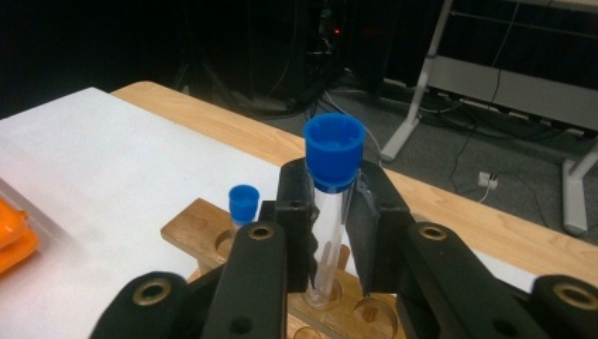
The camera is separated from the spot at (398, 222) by 7 centimeters.
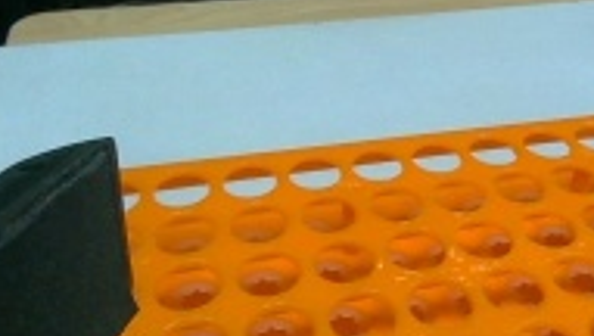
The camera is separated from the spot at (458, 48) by 42 centimeters.
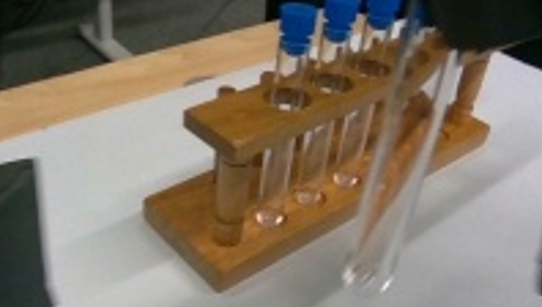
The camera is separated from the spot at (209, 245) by 29 centimeters.
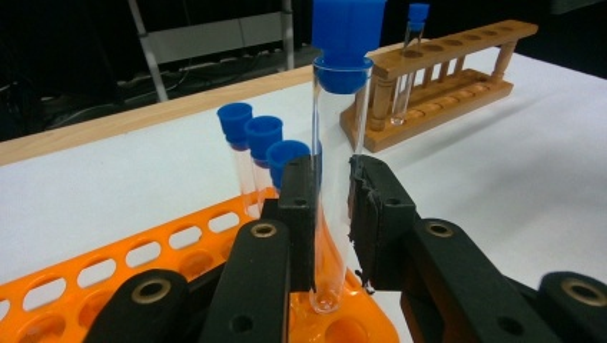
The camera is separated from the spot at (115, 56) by 183 centimeters.
